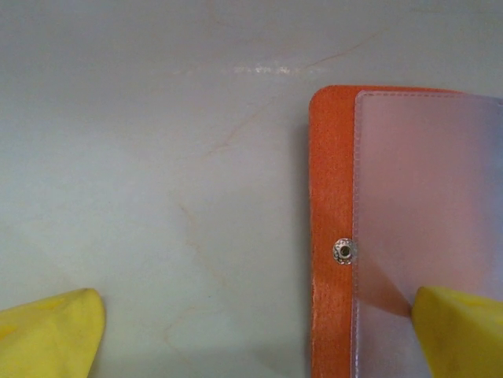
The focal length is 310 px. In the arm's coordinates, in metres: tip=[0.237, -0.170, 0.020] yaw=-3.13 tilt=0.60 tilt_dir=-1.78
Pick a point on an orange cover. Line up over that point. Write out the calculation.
Orange cover: at (332, 105)
Where the gripper would land: (253, 298)
Offset right in the picture: about 0.024 m
Offset up in the picture: about 0.061 m
Picture right, in the arm's axes = (cos(yaw), sin(yaw)) = (cos(-3.13), sin(-3.13)) = (-1.000, -0.012)
Picture up, in the arm's axes = (-sin(yaw), cos(yaw)) = (0.012, -1.000)
Move = offset right * picture right + offset up * picture up = 0.024 * (-1.000, -0.012) + 0.061 * (0.012, -1.000) = (-0.023, -0.061) m
New position = tip + move = (0.237, -0.170) + (-0.023, -0.061) = (0.214, -0.231) m
Distance to move = sqrt((-0.023)^2 + (-0.061)^2) = 0.065 m
Lined up to begin with (within 0.02 m)? 0.065 >= 0.02, so no
